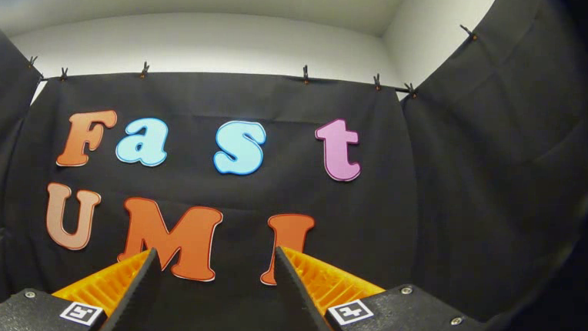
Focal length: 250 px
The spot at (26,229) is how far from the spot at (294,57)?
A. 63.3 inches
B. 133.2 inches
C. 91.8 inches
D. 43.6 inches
C. 91.8 inches
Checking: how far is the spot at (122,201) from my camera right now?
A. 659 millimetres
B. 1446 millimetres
A. 659 millimetres
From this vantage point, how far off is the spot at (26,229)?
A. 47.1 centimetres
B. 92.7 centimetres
A. 47.1 centimetres
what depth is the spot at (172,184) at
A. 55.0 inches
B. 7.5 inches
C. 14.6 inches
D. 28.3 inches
D. 28.3 inches
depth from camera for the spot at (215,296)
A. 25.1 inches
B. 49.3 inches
A. 25.1 inches
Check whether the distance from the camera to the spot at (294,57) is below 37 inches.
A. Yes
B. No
B. No
